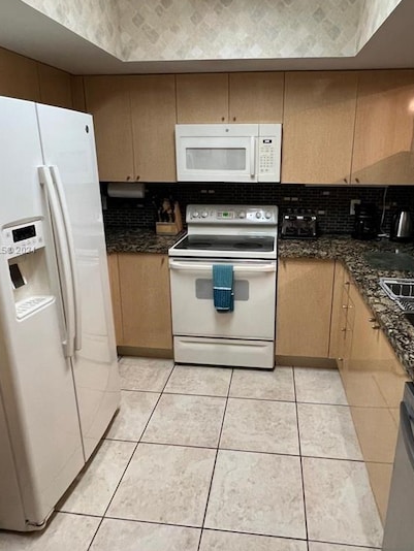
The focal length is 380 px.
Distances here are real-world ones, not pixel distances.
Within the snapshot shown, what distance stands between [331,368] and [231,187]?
63.7 inches

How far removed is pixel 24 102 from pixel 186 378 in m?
2.01

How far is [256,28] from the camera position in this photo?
2152mm

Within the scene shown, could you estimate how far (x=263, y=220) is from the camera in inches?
113

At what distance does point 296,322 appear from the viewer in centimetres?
268

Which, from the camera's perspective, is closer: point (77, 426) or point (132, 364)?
point (77, 426)

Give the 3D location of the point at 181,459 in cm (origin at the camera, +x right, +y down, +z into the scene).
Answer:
(-13, 96, 207)

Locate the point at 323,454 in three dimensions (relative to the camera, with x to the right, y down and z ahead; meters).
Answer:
(0.64, 0.95, 2.05)

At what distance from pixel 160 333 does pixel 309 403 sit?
3.84 feet

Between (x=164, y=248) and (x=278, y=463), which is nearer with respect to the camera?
(x=278, y=463)

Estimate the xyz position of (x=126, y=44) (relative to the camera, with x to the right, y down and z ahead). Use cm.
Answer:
(-50, -147, 232)

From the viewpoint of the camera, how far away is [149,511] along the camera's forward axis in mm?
1811

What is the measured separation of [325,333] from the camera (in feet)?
8.80

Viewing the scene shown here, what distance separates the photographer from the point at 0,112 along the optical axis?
4.33 feet

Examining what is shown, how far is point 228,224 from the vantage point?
9.62ft

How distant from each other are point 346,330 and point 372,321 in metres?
0.66

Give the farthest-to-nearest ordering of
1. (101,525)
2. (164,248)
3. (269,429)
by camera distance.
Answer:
(164,248) > (269,429) > (101,525)

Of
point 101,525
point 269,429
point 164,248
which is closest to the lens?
point 101,525

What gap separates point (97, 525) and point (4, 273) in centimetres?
118

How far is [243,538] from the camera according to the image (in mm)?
1662

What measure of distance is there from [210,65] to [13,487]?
2.50m

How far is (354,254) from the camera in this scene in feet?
8.04

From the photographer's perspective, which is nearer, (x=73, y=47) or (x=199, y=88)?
(x=73, y=47)
